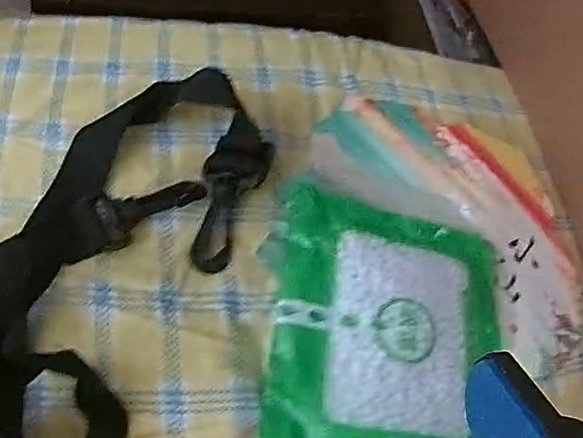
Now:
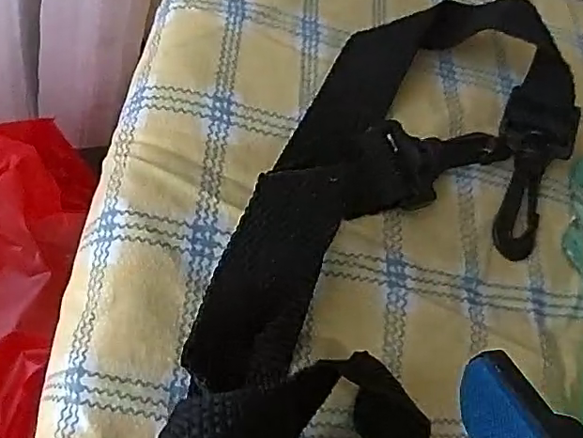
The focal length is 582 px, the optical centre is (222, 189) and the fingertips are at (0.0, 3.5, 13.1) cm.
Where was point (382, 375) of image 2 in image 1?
[79, 364]
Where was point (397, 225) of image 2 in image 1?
[106, 262]
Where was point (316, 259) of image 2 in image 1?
[33, 295]
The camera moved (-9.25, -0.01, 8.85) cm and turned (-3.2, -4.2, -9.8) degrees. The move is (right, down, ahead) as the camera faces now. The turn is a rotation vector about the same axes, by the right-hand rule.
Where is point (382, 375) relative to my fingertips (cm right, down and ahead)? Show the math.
Match in image 1: (79, 364)
Lens distortion: too large to triangulate
Depth by eye ≈ 14.3 cm
Right of the camera ≈ 4.2 cm
Down from the camera ≈ 4.9 cm
From the fingertips = (right, down, depth) - fingertips = (4.2, 4.9, 14.3) - (0.0, 3.5, 13.1) = (4.2, 1.4, 1.2) cm
If I closed now, would that point be between the fingertips? maybe
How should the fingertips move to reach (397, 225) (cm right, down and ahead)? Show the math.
Match in image 1: (106, 262)
Lens distortion: small
Without the rotation = (106, 262) rotated by (3.2, 4.2, 9.8) degrees = (142, 212)
Disparity in x = 142 - 397 = -255 px
Pixels from centre = 142 - 222 = -80 px
Depth = (focal length × move right - pixels from centre × move ahead) / disparity = (582 × (-9.25) - (-80) × 8.85) / (-255) = (-5383.5 - (-708)) / (-255) = -4675.5 / (-255) = 18.3 cm
Right of the camera ≈ 5.7 cm
Down from the camera ≈ 1.2 cm
From the fingertips = (right, down, depth) - fingertips = (5.7, 1.2, 18.3) - (0.0, 3.5, 13.1) = (5.7, -2.3, 5.2) cm
If I closed now, would that point be between the fingertips? no
